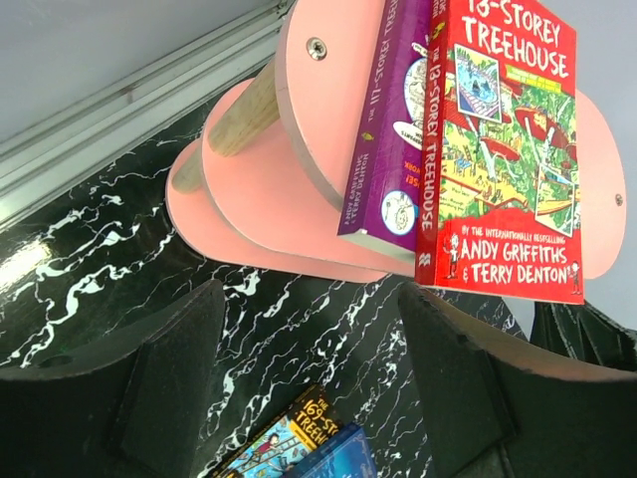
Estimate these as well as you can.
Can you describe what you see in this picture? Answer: Two Treehouse books, one purple and one red, sit on a pink rounded stand with wooden dowels, above a black marbled surface where two more books lie near my open dark gripper fingers.
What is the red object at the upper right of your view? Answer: It is a book, The 13-Storey Treehouse by Andy Griffiths and Terry Denton.
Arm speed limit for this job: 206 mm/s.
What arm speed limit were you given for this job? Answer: 206 mm/s
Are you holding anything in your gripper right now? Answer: No, my gripper fingers are open and nothing is held between them.
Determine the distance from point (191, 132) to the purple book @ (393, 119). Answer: Straight line: 40.4 centimetres.
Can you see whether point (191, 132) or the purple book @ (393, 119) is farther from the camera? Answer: It's point (191, 132).
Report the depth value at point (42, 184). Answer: It's roughly 44.4 centimetres from the lens.
